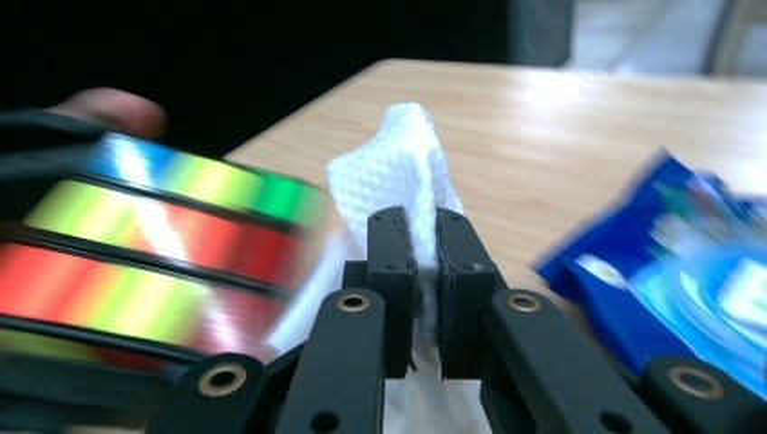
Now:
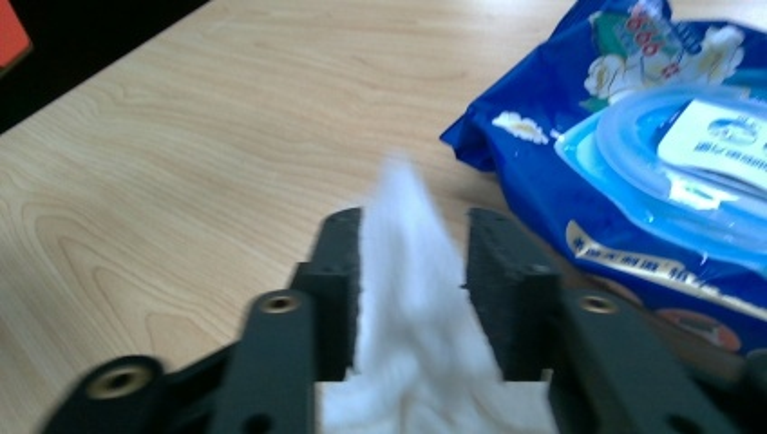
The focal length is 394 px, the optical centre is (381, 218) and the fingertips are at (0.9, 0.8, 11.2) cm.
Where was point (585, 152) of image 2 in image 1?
[659, 298]
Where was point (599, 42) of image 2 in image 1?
[665, 203]
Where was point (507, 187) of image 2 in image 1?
[593, 319]
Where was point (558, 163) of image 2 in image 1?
[637, 306]
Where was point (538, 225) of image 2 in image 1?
[620, 353]
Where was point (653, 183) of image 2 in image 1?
[717, 331]
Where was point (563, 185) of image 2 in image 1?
[643, 325]
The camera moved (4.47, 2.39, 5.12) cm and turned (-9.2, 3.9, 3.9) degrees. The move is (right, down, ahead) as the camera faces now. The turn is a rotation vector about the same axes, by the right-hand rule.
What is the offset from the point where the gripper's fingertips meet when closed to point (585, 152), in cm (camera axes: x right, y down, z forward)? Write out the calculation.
In image 1: (659, 298)
Lens distortion: small
Corrected for the turn = (659, 298) rotated by (9.2, -3.9, -3.9) degrees = (619, 215)
Disparity in y = 215 − 152 = 63 px
Pixels from centre = 215 − 218 = -3 px
Depth = (focal length × move down − pixels from centre × move ahead) ÷ disparity = (394 × 2.39 − (-3) × 5.12) ÷ 63 = (941.66 − (-15.36)) ÷ 63 = 957.02 ÷ 63 = 15.2 cm
Right of the camera = (x − centre x) × depth ÷ focal length = (585 − 381) × 15.2 ÷ 394 = 7.9 cm
Down from the camera = (y − centre y) × depth ÷ focal length = (152 − 218) × 15.2 ÷ 394 = -2.5 cm
From the fingertips = (right, down, depth) − fingertips = (7.9, -2.5, 15.2) − (0.9, 0.8, 11.2) = (7.0, -3.3, 4.0) cm
If I closed now, would that point be between the fingertips? no
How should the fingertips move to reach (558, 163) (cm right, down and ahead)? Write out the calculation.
In image 1: (637, 306)
Lens distortion: small
Corrected for the turn = (637, 306) rotated by (9.2, -3.9, -3.9) degrees = (599, 224)
Disparity in y = 224 − 163 = 61 px
Pixels from centre = 224 − 218 = 6 px
Depth = (focal length × move down − pixels from centre × move ahead) ÷ disparity = (394 × 2.39 − 6 × 5.12) ÷ 61 = (941.66 − 30.72) ÷ 61 = 910.94 ÷ 61 = 14.9 cm
Right of the camera = (x − centre x) × depth ÷ focal length = (558 − 381) × 14.9 ÷ 394 = 6.7 cm
Down from the camera = (y − centre y) × depth ÷ focal length = (163 − 218) × 14.9 ÷ 394 = -2.1 cm
From the fingertips = (right, down, depth) − fingertips = (6.7, -2.1, 14.9) − (0.9, 0.8, 11.2) = (5.8, -2.9, 3.7) cm
If I closed now, would that point be between the fingertips? no
